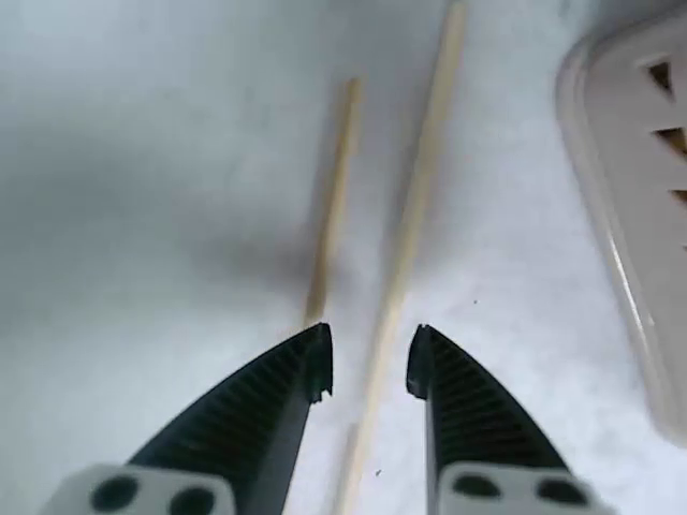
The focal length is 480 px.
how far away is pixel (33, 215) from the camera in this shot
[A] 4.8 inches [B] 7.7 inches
[A]
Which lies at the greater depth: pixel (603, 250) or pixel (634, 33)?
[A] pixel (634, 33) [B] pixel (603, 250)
[B]
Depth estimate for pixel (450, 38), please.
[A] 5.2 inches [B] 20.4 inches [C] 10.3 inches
[A]
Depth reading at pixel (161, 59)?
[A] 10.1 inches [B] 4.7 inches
[B]
